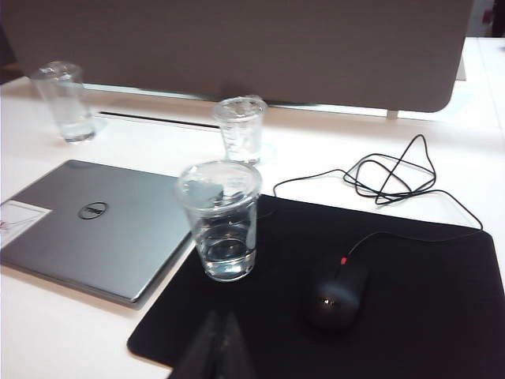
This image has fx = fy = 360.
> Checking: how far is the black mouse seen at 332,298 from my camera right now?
0.364m.
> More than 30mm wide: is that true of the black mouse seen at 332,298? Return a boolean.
True
